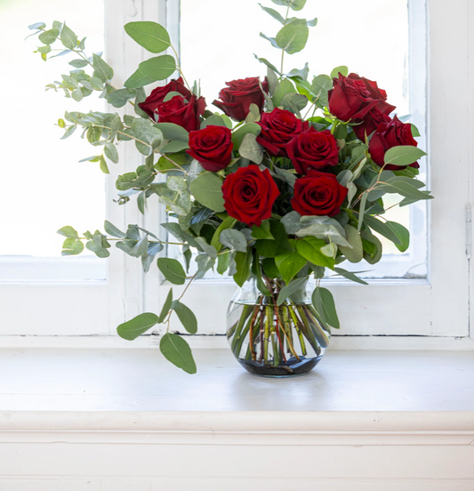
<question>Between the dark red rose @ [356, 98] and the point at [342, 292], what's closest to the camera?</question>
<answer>Of the two, the dark red rose @ [356, 98] and the point at [342, 292], the one nearest the camera is the dark red rose @ [356, 98].</answer>
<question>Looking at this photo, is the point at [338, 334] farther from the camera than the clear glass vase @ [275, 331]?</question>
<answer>yes</answer>
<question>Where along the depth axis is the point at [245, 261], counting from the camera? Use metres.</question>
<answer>In this image, the depth of the point at [245, 261] is roughly 0.817 m.</answer>
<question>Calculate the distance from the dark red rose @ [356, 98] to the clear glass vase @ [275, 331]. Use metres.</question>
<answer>A string stretched from the dark red rose @ [356, 98] to the clear glass vase @ [275, 331] would measure 0.312 m.</answer>
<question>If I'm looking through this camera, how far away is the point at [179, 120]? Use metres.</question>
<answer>The distance from the camera to the point at [179, 120] is 0.795 m.</answer>
